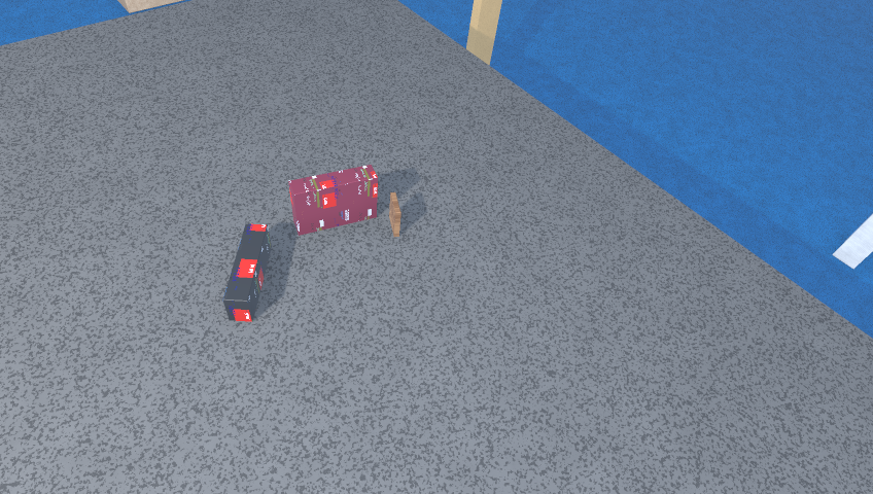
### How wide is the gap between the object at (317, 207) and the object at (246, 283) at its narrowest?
about 4.0 centimeters

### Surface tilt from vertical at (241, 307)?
about 0 degrees

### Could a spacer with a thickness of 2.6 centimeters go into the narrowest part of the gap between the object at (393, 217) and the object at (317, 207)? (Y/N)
N

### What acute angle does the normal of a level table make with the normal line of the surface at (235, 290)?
about 0 degrees

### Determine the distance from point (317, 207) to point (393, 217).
about 10.6 centimeters

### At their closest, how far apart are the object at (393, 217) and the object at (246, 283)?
about 17.0 centimeters

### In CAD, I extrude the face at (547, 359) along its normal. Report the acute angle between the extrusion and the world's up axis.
about 0 degrees

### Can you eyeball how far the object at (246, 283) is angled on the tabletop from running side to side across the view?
about 90 degrees

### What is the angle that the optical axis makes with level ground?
about 49 degrees

